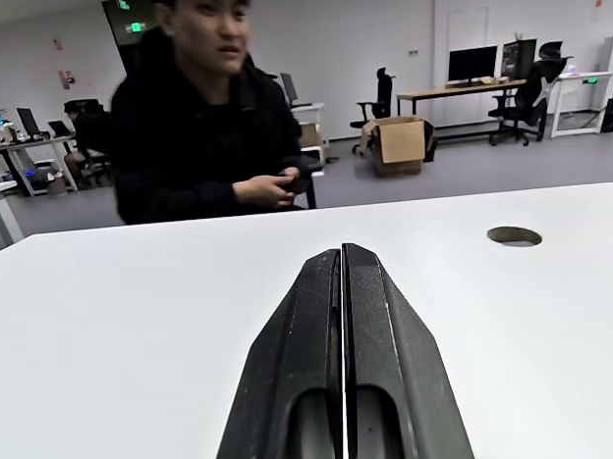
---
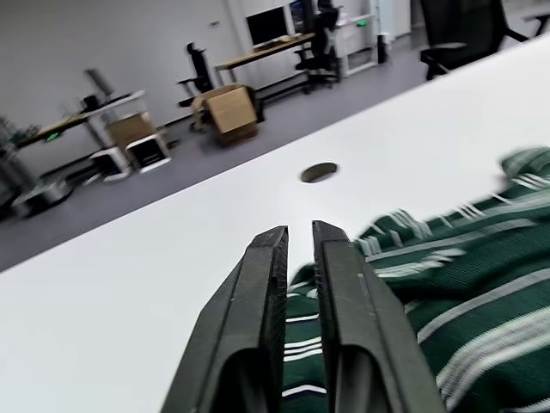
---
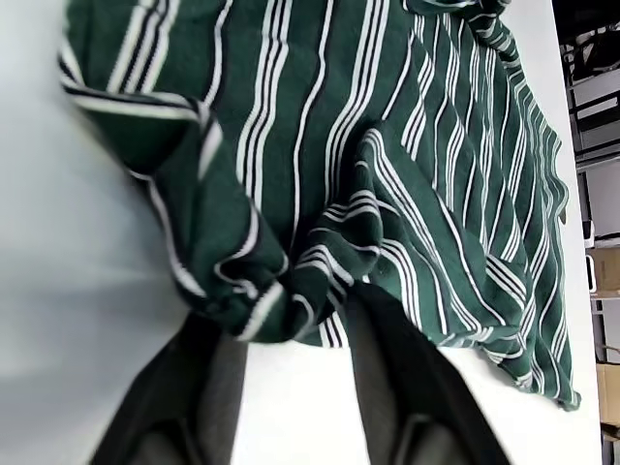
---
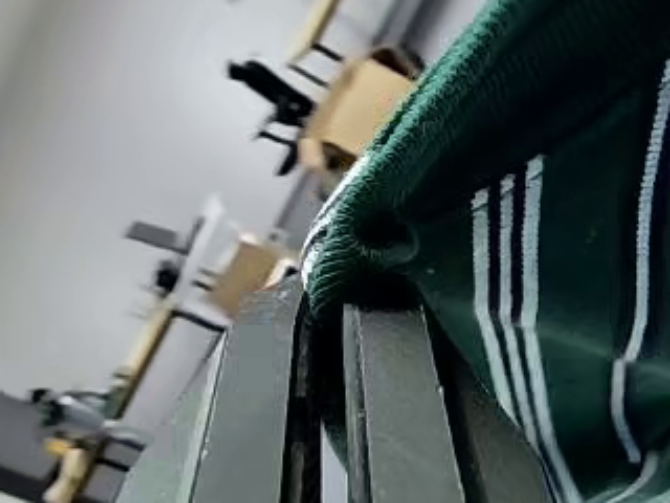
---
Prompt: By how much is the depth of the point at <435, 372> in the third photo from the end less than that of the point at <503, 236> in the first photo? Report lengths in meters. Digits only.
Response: 0.243

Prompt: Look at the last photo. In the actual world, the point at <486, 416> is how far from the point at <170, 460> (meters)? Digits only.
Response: 0.033

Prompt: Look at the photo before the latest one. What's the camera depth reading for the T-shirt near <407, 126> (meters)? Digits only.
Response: 0.156

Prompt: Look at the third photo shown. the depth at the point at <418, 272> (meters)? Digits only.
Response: 0.136

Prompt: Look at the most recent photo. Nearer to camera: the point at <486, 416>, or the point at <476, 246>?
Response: point at <486, 416>

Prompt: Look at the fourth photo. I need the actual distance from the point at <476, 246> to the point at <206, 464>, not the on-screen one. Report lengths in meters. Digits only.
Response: 0.056

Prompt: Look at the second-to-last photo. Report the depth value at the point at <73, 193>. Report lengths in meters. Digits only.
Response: 0.088

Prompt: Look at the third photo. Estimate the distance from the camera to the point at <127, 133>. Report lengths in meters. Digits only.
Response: 0.084

